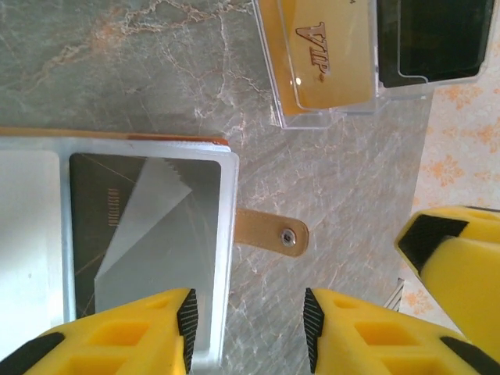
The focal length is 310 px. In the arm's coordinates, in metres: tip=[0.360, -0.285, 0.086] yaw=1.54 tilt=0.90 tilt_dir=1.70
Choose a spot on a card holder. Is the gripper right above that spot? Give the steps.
Card holder: at (149, 226)
Where the gripper would land: (155, 251)
Gap right in the picture ≈ 0.001 m
Gap up in the picture ≈ 0.010 m
Picture right, in the arm's axes = (cos(yaw), sin(yaw)) = (cos(1.54), sin(1.54)) = (0.031, 1.000)
Picture up, in the arm's axes = (-sin(yaw), cos(yaw)) = (-1.000, 0.031)
Move = gap right · picture right + gap up · picture up = 0.001 · (0.031, 1.000) + 0.010 · (-1.000, 0.031) = (-0.010, 0.001) m
New position = tip + move = (0.360, -0.285) + (-0.010, 0.001) = (0.350, -0.284) m
Distance to move = √((-0.010)² + 0.001²) = 0.010 m
Lined up (within 0.02 m)? 0.010 < 0.02, so yes
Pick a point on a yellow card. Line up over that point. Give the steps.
Yellow card: at (331, 47)
Where the gripper would land: (155, 251)
Gap right in the picture ≈ 0.119 m
Gap up in the picture ≈ 0.082 m
Picture right, in the arm's axes = (cos(yaw), sin(yaw)) = (cos(1.54), sin(1.54)) = (0.031, 1.000)
Picture up, in the arm's axes = (-sin(yaw), cos(yaw)) = (-1.000, 0.031)
Move = gap right · picture right + gap up · picture up = 0.119 · (0.031, 1.000) + 0.082 · (-1.000, 0.031) = (-0.078, 0.122) m
New position = tip + move = (0.360, -0.285) + (-0.078, 0.122) = (0.282, -0.163) m
Distance to move = √((-0.078)² + 0.122²) = 0.145 m
Already lined up (within 0.02 m)? 0.145 ≥ 0.02, so no
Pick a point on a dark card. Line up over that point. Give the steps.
Dark card: at (437, 31)
Where the gripper would land: (155, 251)
Gap right in the picture ≈ 0.163 m
Gap up in the picture ≈ 0.089 m
Picture right, in the arm's axes = (cos(yaw), sin(yaw)) = (cos(1.54), sin(1.54)) = (0.031, 1.000)
Picture up, in the arm's axes = (-sin(yaw), cos(yaw)) = (-1.000, 0.031)
Move = gap right · picture right + gap up · picture up = 0.163 · (0.031, 1.000) + 0.089 · (-1.000, 0.031) = (-0.084, 0.166) m
New position = tip + move = (0.360, -0.285) + (-0.084, 0.166) = (0.276, -0.119) m
Distance to move = √((-0.084)² + 0.166²) = 0.186 m
Already lined up (within 0.02 m)? 0.186 ≥ 0.02, so no
